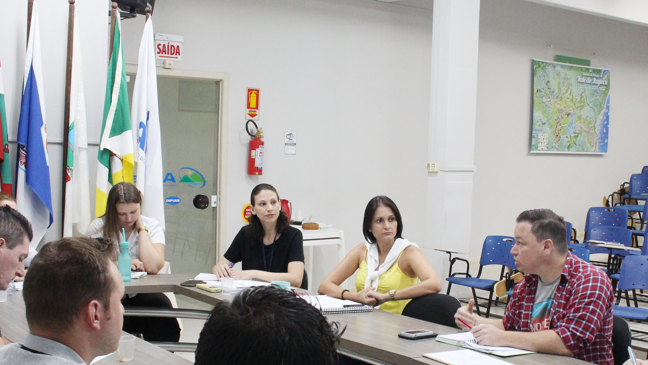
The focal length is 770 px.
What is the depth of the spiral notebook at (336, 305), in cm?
349.6
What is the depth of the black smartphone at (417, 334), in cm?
292.6
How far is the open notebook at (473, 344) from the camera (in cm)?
283.8
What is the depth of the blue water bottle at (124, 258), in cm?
391.0
